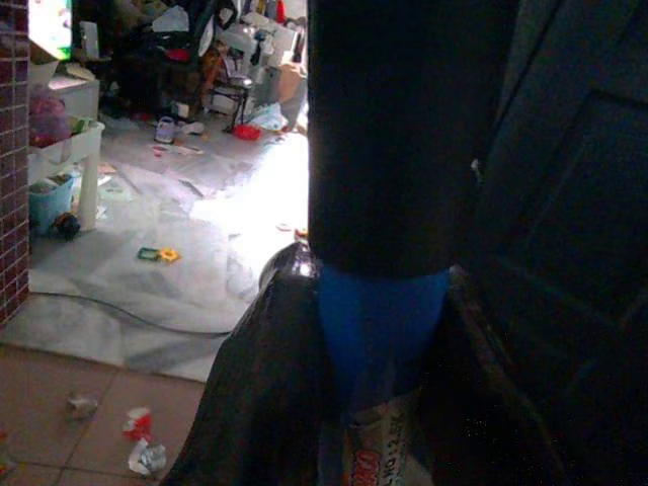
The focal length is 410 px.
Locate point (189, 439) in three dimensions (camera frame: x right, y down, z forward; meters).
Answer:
(-0.019, 0.028, 0.057)

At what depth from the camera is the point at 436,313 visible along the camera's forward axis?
0.066 meters

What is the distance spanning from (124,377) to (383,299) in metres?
1.174

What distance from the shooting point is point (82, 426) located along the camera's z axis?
0.918m

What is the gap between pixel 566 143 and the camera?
795 mm

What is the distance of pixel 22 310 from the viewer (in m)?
1.133

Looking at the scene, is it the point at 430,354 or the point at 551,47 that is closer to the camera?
the point at 430,354

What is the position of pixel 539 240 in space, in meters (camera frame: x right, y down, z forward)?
(0.438, 0.010, 0.845)

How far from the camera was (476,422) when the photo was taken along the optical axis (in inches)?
2.39

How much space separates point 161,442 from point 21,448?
0.267 metres

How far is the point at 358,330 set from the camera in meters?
0.063

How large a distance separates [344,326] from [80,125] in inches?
61.51

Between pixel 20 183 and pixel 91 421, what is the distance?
1.919ft

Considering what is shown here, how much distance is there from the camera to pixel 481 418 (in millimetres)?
60

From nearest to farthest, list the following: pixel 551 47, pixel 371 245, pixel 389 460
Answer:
pixel 371 245
pixel 389 460
pixel 551 47

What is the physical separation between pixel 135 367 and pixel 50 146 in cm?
65.3

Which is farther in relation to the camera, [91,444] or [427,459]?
[91,444]

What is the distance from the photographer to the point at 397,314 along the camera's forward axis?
62 millimetres

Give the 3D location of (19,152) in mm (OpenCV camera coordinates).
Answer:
(-705, -192, 957)

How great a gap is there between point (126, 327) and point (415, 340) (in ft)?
4.263

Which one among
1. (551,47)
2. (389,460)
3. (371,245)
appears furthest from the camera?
(551,47)

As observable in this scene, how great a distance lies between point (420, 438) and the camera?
0.079 metres
